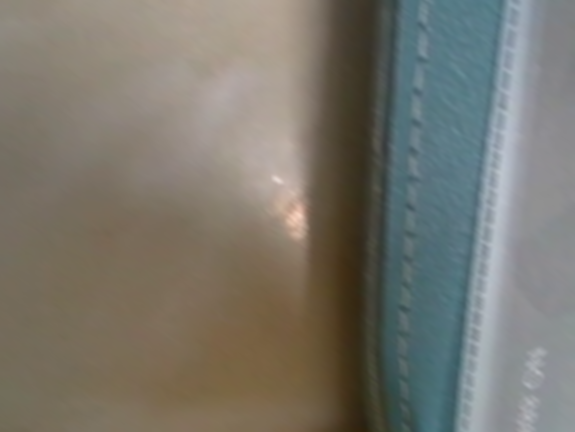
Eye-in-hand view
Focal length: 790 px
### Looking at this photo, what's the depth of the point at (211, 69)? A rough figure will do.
about 72 mm

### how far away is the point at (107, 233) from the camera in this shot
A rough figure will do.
about 73 mm

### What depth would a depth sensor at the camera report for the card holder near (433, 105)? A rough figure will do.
about 73 mm

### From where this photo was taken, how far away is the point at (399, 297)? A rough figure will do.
about 81 mm

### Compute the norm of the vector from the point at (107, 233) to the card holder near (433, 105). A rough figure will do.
about 32 mm

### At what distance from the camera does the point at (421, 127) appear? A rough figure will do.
about 73 mm

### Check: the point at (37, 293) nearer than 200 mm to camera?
yes

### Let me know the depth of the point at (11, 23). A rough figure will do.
about 64 mm

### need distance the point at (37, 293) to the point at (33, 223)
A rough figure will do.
about 7 mm

